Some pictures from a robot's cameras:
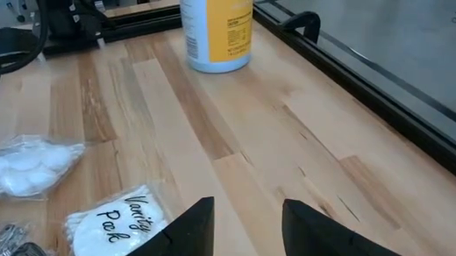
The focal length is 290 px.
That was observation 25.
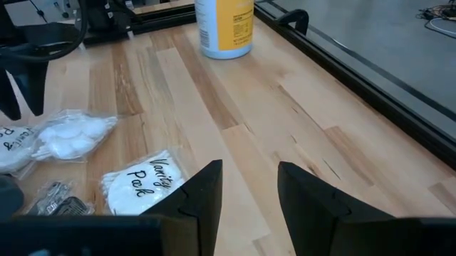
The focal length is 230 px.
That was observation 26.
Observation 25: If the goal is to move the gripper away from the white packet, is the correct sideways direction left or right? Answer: Right.
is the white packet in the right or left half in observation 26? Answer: Left.
